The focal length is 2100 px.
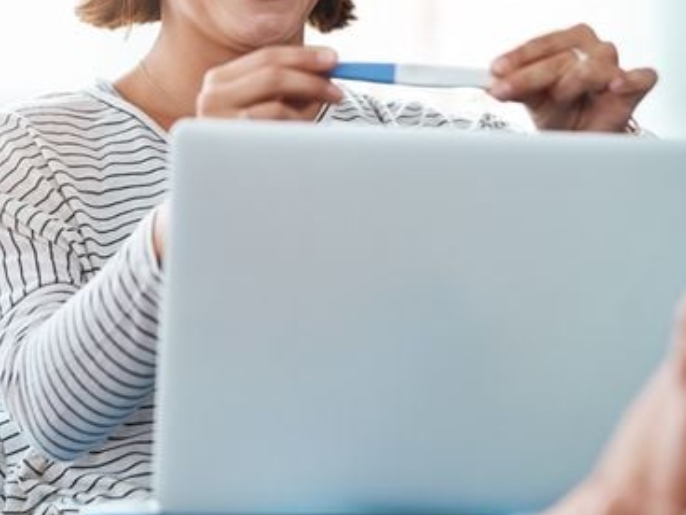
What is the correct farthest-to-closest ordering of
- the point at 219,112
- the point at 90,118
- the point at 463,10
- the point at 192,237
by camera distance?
1. the point at 463,10
2. the point at 90,118
3. the point at 219,112
4. the point at 192,237

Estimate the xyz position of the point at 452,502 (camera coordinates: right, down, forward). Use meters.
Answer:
(0.07, 0.15, 1.29)

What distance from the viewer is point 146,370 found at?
4.86 feet

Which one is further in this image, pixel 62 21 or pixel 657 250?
pixel 62 21

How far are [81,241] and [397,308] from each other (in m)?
0.52

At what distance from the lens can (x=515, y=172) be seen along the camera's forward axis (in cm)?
123

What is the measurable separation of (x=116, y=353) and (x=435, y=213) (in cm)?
33

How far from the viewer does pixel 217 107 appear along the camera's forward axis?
146 centimetres

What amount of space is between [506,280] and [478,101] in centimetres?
215

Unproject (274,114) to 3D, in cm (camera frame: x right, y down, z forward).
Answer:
(-5, -10, 146)

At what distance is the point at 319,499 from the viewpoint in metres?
1.28

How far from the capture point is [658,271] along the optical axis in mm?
1264

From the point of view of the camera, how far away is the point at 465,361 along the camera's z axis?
1.24m

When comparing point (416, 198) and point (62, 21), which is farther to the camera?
point (62, 21)

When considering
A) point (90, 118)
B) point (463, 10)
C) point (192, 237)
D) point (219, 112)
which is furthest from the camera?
point (463, 10)

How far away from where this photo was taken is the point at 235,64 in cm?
147

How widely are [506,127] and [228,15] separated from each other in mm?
277

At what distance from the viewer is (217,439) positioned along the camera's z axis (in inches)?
49.1

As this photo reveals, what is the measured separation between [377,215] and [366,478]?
0.17 metres

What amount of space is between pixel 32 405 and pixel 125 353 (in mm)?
106

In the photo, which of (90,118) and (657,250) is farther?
(90,118)

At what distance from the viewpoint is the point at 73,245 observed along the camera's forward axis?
1674 mm

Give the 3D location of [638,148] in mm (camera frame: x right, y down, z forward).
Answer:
(176, -65, 1254)
